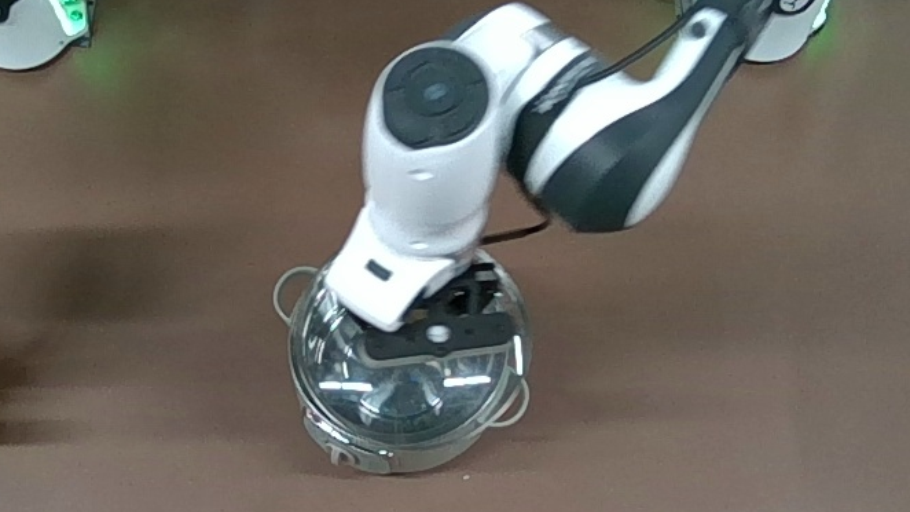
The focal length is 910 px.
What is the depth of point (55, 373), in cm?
113.1
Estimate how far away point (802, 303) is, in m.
1.130
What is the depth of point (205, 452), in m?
1.085
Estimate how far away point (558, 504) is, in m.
1.048
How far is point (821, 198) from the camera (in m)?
1.184
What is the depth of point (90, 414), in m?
1.104
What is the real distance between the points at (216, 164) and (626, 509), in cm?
68.6
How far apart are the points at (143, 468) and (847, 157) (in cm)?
98.9
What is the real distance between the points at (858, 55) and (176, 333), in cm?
100.4
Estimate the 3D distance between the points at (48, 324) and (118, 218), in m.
0.166
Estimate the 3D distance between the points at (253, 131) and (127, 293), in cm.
28.3
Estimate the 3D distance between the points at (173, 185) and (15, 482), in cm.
42.9
